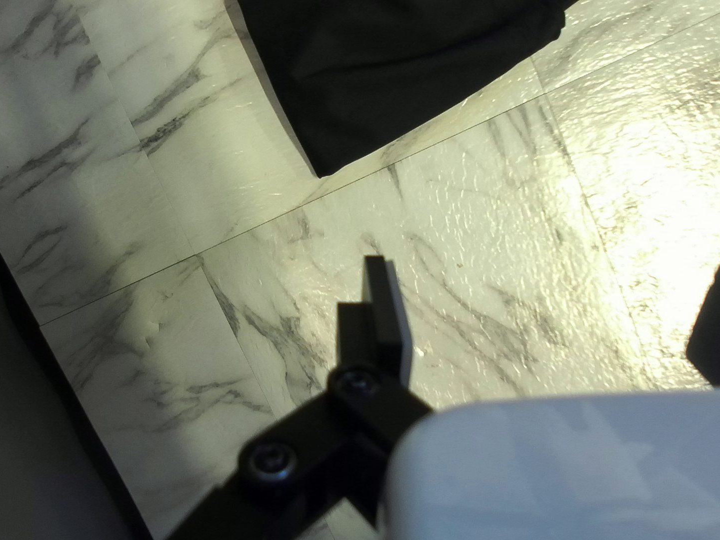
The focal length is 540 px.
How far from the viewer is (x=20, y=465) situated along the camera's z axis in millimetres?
414

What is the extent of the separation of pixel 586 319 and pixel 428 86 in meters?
0.23

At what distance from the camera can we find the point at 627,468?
0.07m

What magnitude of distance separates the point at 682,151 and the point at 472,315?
201 mm

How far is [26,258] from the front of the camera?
0.45 m

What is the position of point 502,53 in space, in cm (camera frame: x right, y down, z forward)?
(10.1, -15.5, 40.8)

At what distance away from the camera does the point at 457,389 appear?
469mm

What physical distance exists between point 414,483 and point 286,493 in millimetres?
29

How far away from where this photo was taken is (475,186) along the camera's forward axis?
447 millimetres

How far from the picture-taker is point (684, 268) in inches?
17.98

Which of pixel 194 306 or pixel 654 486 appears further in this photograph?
pixel 194 306

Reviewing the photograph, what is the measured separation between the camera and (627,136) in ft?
1.45

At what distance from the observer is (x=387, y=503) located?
76 mm

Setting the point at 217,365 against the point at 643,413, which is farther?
the point at 217,365

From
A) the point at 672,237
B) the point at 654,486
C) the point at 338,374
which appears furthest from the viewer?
the point at 672,237

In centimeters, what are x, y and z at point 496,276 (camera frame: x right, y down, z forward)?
(11.0, 0.5, 45.7)

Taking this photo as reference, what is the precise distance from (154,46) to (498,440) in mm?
444

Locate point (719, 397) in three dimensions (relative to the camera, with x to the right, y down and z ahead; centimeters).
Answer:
(5.4, 1.9, 8.6)

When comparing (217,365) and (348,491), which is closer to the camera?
(348,491)

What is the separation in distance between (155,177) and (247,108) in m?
0.09

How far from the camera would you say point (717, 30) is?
433 mm

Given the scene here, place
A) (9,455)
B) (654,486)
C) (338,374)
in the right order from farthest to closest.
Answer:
(9,455), (338,374), (654,486)

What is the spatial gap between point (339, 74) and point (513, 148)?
14.8 cm
